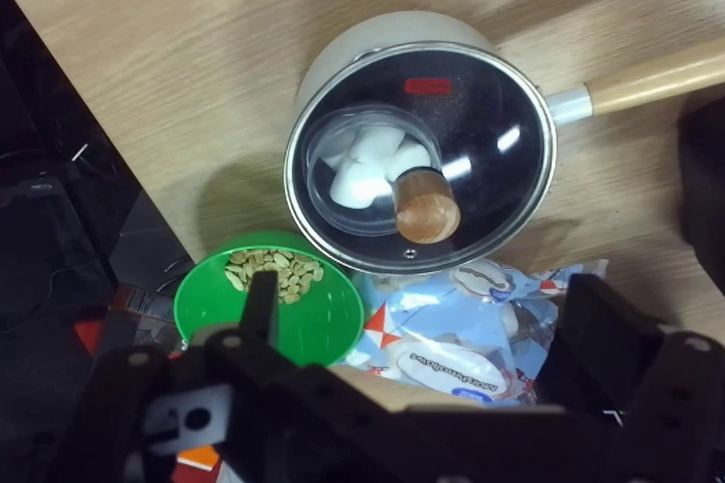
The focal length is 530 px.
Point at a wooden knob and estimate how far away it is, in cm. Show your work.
Position in the image: (428, 212)
Opposite edges: (423, 168), (430, 243)
Span in pixels = √((430 - 423)² + (243 - 168)²) = 75 px
Real span ≈ 4.3 cm
Depth = focal length × real span / span in pixels = 530 × 4.3 / 75 = 30.4 cm
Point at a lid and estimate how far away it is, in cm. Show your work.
Position in the image: (421, 151)
Opposite edges: (286, 158), (553, 158)
Span in pixels = 553 - 286 = 267 px
Real span ≈ 15.9 cm
Depth = focal length × real span / span in pixels = 530 × 15.9 / 267 = 31.6 cm
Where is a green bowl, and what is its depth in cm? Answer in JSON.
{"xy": [319, 320], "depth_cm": 47.0}
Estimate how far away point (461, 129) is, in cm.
32.2
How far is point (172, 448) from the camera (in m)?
0.11
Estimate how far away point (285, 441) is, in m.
0.10
